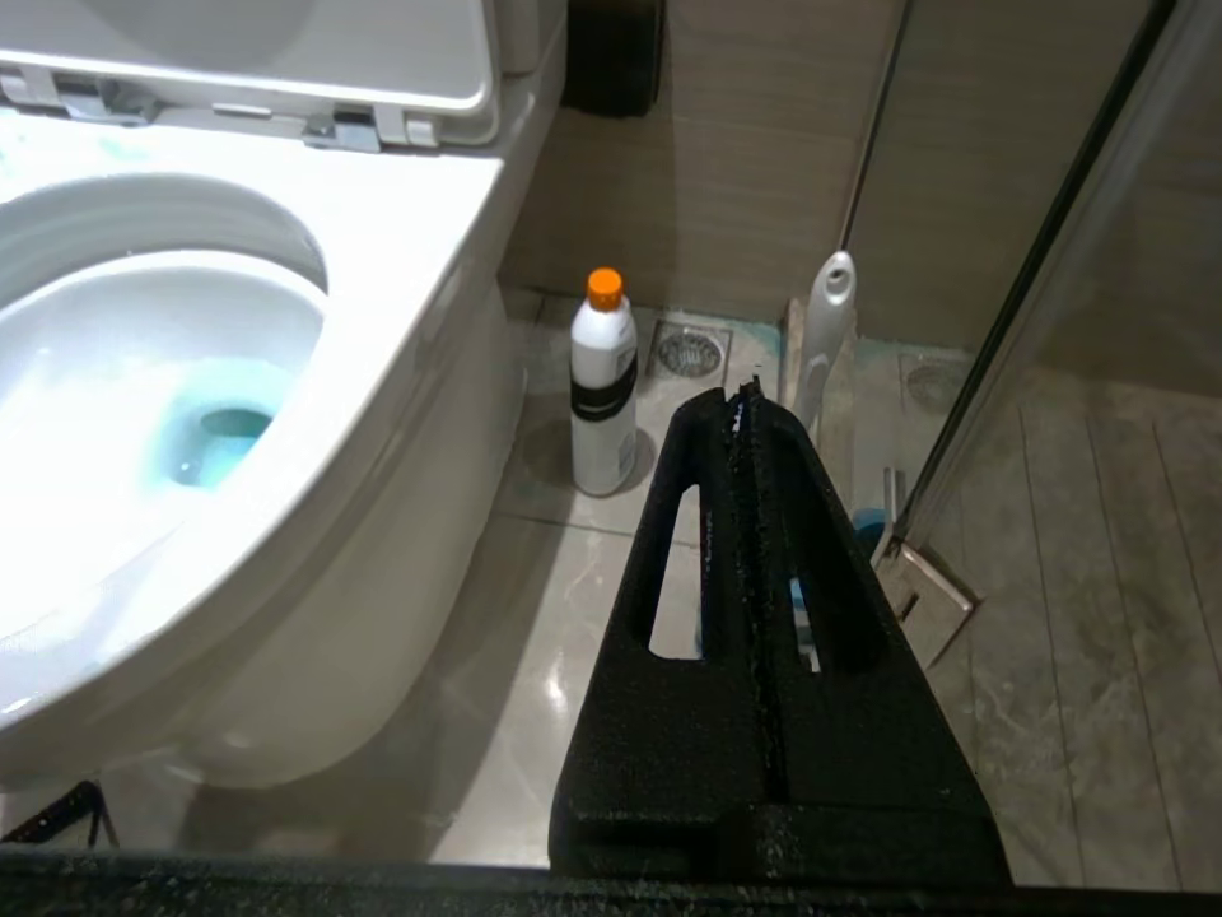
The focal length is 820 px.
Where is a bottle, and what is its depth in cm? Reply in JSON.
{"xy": [601, 329], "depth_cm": 72.1}
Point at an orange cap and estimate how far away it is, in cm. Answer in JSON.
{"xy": [606, 278], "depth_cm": 71.4}
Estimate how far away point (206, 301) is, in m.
0.61
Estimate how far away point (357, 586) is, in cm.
61.1
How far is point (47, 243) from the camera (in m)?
0.56
